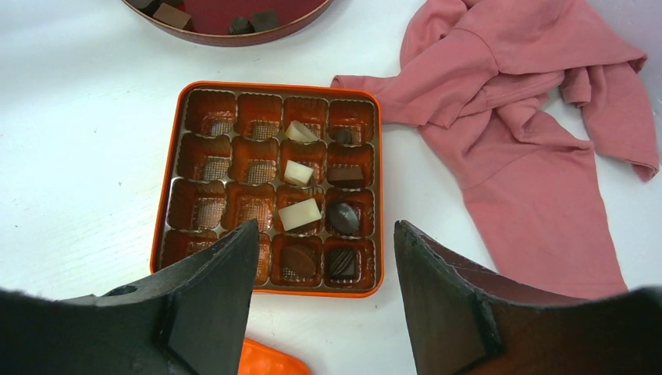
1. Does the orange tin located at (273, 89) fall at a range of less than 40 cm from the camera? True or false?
True
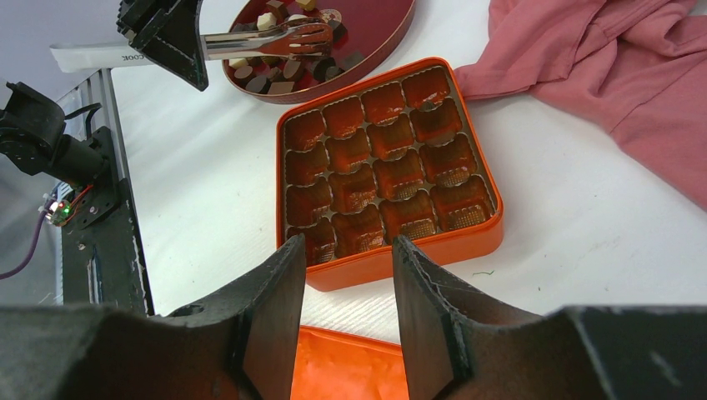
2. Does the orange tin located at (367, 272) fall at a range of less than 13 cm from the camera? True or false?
False
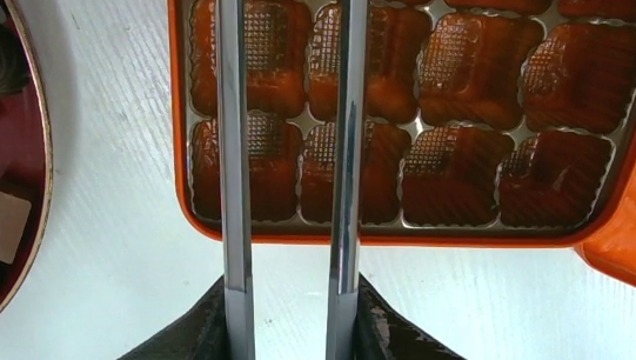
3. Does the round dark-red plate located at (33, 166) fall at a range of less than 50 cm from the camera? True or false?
True
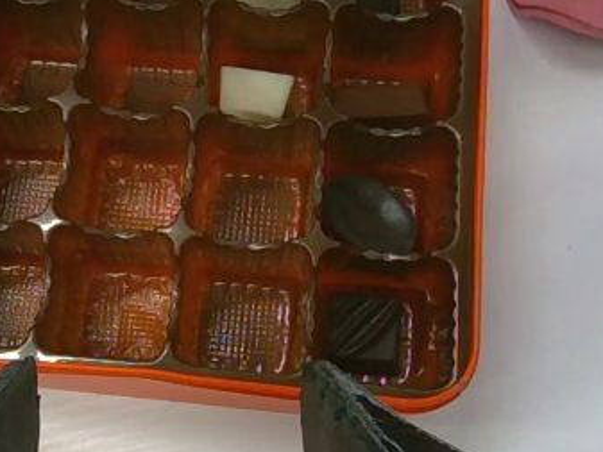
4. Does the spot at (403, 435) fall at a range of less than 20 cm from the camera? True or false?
True
